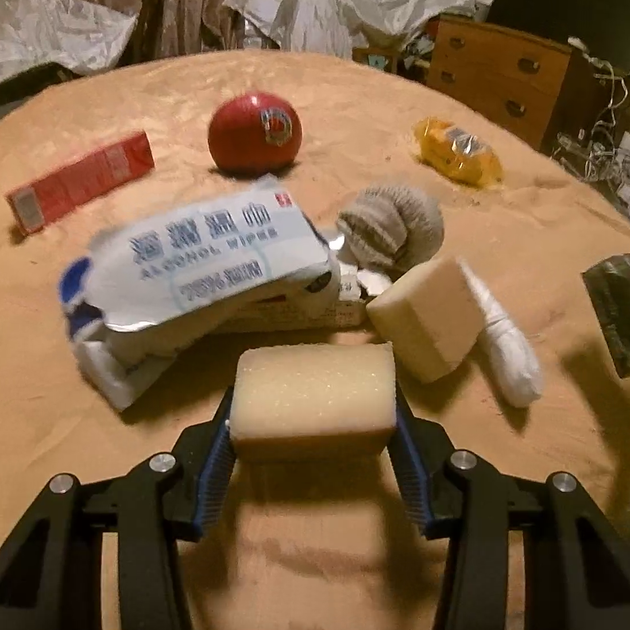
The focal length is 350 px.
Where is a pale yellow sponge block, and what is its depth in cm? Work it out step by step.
Location: (314, 396)
Edge pixels: (231, 406), (396, 397)
Apparent size = √((396 - 231)² + (406 - 397)²) = 165 px
Physical size ≈ 4.8 cm
Distance = focal length × physical size / apparent size = 350 × 4.8 / 165 = 10.2 cm
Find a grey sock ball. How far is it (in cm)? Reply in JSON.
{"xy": [391, 230], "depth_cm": 17.6}
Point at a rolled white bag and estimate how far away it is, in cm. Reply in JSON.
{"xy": [506, 344], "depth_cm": 14.7}
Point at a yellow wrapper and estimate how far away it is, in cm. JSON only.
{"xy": [460, 152], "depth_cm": 27.8}
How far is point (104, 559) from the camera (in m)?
0.09
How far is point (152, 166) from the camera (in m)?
0.26
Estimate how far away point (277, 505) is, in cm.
11.1
